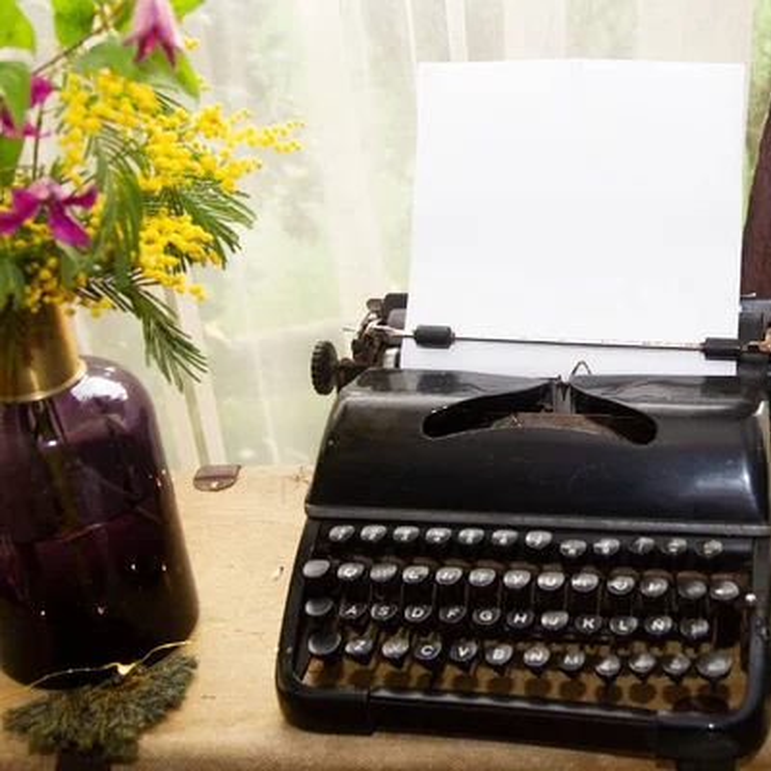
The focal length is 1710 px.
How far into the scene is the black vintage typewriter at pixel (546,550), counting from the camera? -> I'd estimate 101.7 cm.
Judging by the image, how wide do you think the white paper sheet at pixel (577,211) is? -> 21.2 cm or so.
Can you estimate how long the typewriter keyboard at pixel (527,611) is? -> Approximately 25.8 cm.
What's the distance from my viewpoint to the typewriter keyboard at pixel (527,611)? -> 100.0 cm from the camera.
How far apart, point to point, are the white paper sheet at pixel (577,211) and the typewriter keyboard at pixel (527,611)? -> I get 28.9 cm.
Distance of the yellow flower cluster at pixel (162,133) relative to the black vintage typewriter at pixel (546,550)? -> I get 32.5 cm.
